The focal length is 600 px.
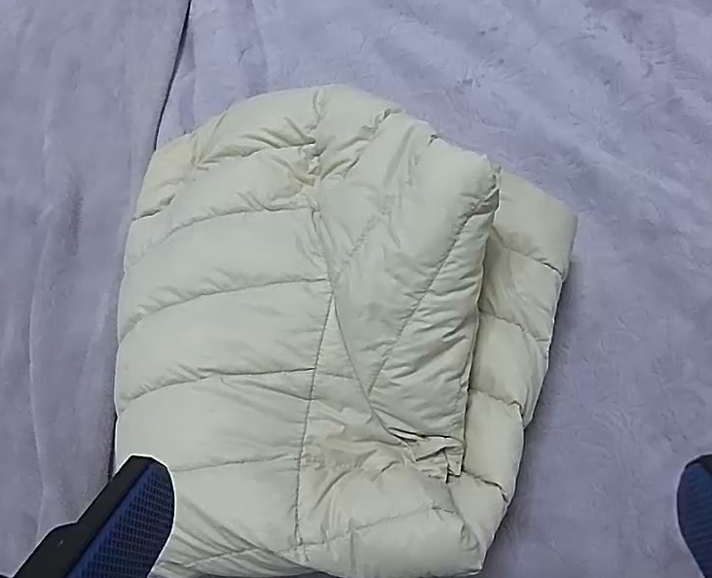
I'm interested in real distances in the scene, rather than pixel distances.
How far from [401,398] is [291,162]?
189 millimetres

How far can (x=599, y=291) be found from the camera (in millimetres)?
387

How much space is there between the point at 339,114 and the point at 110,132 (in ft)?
0.697

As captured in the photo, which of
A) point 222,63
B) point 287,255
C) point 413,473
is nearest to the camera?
point 413,473

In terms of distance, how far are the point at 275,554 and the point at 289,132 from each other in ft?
0.943

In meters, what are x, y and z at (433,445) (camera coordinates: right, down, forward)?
(0.041, 0.084, 0.311)

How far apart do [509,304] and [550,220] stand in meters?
0.060

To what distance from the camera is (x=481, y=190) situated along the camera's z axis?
13.86 inches

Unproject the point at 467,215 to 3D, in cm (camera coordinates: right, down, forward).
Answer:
(6.7, -4.5, 35.9)

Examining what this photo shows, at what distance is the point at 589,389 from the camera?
0.371m

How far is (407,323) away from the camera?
1.123 ft

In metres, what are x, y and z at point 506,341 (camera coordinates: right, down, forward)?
(0.089, 0.031, 0.345)

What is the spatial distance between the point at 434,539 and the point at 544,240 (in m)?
0.193

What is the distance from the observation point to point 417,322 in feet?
1.121

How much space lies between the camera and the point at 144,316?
376 millimetres

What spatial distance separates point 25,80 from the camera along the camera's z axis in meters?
0.525

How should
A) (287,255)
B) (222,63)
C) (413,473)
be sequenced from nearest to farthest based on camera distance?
(413,473)
(287,255)
(222,63)

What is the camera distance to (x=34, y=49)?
1.777 feet

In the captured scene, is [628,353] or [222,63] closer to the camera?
[628,353]

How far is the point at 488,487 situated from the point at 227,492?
5.72 inches

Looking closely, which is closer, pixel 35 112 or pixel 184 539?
pixel 184 539

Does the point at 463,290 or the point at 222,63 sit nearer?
the point at 463,290

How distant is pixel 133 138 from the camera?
0.478 meters
